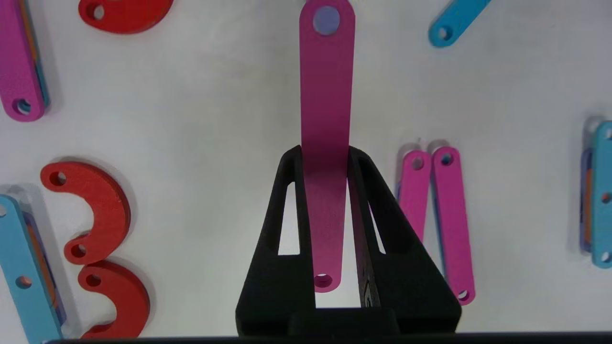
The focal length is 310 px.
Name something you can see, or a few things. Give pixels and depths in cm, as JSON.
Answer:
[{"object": "pink strip", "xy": [327, 143], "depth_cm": 12.6}]

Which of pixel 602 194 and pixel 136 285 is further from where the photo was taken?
pixel 602 194

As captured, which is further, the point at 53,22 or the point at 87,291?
the point at 87,291

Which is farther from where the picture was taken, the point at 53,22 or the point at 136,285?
the point at 136,285

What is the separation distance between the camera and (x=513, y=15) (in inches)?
8.36

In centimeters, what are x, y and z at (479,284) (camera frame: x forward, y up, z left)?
(25.1, -9.4, -14.5)

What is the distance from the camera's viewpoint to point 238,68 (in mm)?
200

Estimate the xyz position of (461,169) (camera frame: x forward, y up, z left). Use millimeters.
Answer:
(217, 0, -112)

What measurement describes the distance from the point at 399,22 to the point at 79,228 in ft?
0.85

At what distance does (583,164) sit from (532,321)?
140 millimetres

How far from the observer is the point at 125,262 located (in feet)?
0.71

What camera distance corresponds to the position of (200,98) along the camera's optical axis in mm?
201

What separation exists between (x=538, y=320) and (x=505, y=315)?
0.107ft

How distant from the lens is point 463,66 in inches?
8.47

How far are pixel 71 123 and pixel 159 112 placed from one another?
5.6 cm

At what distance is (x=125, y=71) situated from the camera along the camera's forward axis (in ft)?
0.64

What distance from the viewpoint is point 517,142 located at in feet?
0.76

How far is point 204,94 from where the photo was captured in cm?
20.1
